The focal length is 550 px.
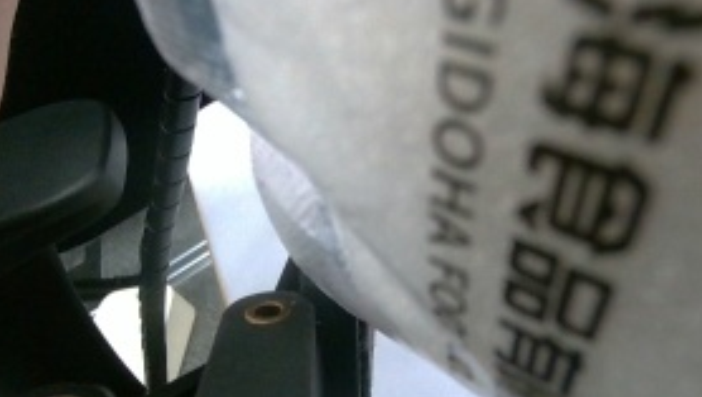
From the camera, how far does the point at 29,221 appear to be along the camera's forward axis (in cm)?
23.1

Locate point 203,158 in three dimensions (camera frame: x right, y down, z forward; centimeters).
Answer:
(-9.4, -2.6, 36.7)

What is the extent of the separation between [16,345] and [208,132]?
164 millimetres

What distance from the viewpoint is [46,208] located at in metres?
0.231

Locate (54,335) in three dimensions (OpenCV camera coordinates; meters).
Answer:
(-0.157, 0.073, 0.308)

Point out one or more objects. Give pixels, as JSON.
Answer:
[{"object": "printed pouch", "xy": [579, 173]}]

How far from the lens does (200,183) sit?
1.152 feet

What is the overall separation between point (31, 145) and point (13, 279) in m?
0.063

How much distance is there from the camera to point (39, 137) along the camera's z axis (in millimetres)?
270

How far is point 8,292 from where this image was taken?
0.901ft

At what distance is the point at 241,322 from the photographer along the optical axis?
85 millimetres

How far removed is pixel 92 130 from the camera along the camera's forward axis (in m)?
0.263

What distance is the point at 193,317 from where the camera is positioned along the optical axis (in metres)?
1.224

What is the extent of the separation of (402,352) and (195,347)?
3.396ft

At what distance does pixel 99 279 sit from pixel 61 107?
1174 mm
